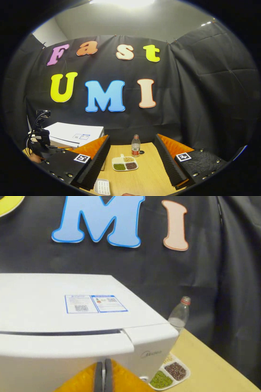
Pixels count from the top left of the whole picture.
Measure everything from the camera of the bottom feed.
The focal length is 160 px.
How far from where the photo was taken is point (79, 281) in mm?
311

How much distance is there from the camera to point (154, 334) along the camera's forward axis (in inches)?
6.99

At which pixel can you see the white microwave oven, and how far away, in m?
(24,330), 0.129 m

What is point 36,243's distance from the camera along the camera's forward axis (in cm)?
41.1

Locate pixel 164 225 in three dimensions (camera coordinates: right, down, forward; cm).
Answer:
(17.4, -35.7, 63.3)

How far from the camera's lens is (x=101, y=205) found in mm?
475

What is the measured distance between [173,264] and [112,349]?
648mm

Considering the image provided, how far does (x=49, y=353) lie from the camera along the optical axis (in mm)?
117

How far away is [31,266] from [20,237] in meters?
0.123

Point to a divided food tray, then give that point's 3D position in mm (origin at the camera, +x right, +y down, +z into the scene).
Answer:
[169,373], at (134, 275, 405)

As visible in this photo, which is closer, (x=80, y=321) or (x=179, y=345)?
(x=80, y=321)

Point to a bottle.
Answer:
[179,314]

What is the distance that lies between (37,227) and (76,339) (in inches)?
18.43

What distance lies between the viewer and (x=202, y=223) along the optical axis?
73.3 centimetres

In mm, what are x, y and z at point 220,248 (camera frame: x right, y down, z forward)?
(585, -318, 798)

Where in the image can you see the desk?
(214, 386)

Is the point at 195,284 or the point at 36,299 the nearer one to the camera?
the point at 36,299

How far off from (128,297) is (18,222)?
0.456 m

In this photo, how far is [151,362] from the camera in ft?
0.632

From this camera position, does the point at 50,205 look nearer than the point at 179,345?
Yes

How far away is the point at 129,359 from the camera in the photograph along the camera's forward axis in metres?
0.164
